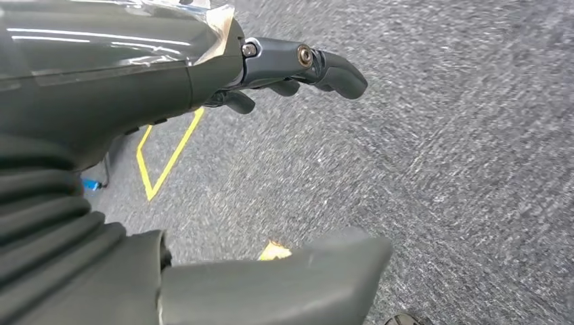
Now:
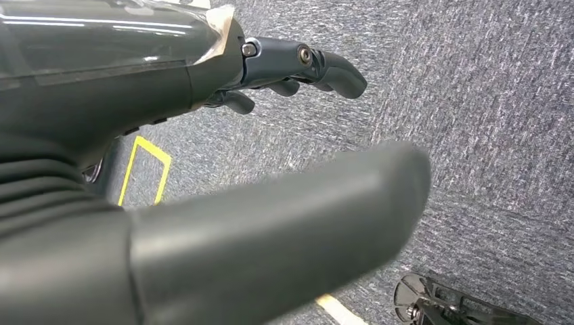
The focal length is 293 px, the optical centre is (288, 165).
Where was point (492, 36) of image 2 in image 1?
out of view
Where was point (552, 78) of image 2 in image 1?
out of view
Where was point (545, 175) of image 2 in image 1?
out of view
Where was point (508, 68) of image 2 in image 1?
out of view
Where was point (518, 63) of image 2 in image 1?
out of view
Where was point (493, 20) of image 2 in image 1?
out of view
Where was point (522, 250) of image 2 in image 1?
out of view
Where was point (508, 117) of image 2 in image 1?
out of view
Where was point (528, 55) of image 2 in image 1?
out of view
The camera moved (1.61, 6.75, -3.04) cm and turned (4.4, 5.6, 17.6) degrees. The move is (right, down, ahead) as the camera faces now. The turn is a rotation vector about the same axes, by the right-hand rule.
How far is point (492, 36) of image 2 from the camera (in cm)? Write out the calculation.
Match in image 1: out of view, so can't triangulate
Estimated depth: about 64.7 cm
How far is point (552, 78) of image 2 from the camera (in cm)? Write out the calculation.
Match in image 1: out of view, so can't triangulate
Estimated depth: about 58.0 cm
